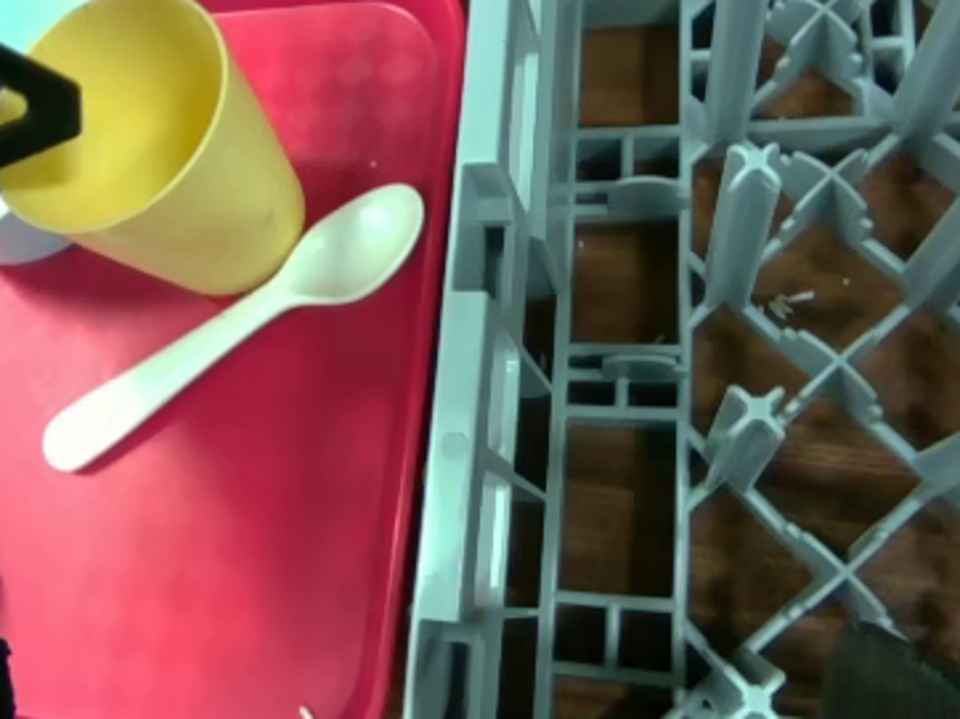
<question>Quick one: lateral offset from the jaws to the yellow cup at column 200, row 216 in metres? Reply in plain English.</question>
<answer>Just about 0.062 metres left.</answer>
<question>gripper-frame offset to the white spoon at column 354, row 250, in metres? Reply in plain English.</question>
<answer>You'd move 0.021 metres left, 0.021 metres down and 0.206 metres forward.</answer>
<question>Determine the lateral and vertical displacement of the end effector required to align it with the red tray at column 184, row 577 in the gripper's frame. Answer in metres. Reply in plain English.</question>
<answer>In the gripper's own frame, pointing the fingers straight at the red tray at column 184, row 577 calls for a shift of 0.077 metres left and 0.116 metres down.</answer>
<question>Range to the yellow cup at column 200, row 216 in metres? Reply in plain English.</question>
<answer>0.246 metres or so.</answer>
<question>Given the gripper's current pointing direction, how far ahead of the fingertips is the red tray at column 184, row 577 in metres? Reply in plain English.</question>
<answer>That'd be 0.154 metres.</answer>
